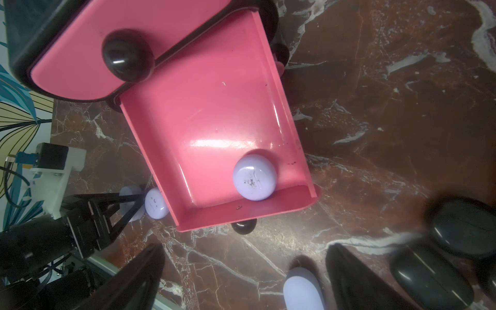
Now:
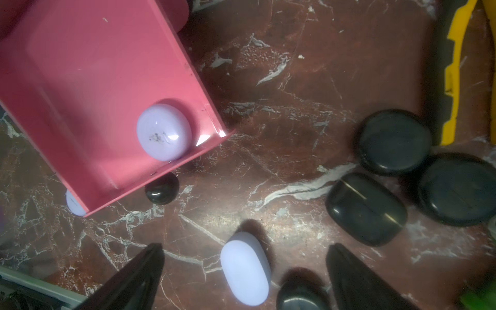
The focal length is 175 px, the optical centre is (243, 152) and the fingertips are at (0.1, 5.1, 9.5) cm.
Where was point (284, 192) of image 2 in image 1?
[347, 242]
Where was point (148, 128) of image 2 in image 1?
[245, 173]
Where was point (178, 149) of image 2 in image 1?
[265, 194]
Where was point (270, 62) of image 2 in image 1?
[349, 127]
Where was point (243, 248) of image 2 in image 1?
[307, 285]
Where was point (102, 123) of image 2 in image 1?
[200, 156]
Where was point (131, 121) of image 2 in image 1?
[224, 159]
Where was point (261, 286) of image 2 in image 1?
out of view
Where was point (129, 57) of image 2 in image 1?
[236, 113]
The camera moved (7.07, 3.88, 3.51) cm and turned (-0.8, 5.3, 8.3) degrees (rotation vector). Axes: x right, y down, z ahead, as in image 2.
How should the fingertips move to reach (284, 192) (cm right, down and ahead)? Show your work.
Match in image 1: (347, 242)
Lens distortion: small
Without the rotation = (347, 242) rotated by (0.8, -5.3, -8.3) degrees = (336, 221)
Shift in x = 336 - 284 = 52 px
Pixels from centre = 336 - 243 = 93 px
Depth = (focal length · move right - pixels from centre · move ahead) / shift = (175 · 7.07 - 93 · 3.51) / 52 = (1237.25 - 326.43) / 52 = 910.82 / 52 = 17.5 cm
Right of the camera ≈ 4.2 cm
Down from the camera ≈ 3.7 cm
From the fingertips = (right, down, depth) - fingertips = (4.2, 3.7, 17.5) - (0.1, 5.1, 9.5) = (4.1, -1.4, 8.0) cm
Between the fingers? no
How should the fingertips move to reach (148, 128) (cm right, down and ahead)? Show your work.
Match in image 1: (245, 173)
Lens distortion: small
Without the rotation = (245, 173) rotated by (0.8, -5.3, -8.3) degrees = (232, 171)
Shift in x = 232 - 148 = 84 px
Pixels from centre = 232 - 243 = -11 px
Depth = (focal length · move right - pixels from centre · move ahead) / shift = (175 · 7.07 - (-11) · 3.51) / 84 = (1237.25 - (-38.61)) / 84 = 1275.86 / 84 = 15.2 cm
Right of the camera = (x - centre x) · depth / focal length = (148 - 243) · 15.2 / 175 = -8.3 cm
Down from the camera = (y - centre y) · depth / focal length = (128 - 152) · 15.2 / 175 = -2.1 cm
From the fingertips = (right, down, depth) - fingertips = (-8.3, -2.1, 15.2) - (0.1, 5.1, 9.5) = (-8.4, -7.2, 5.7) cm
Between the fingers? no
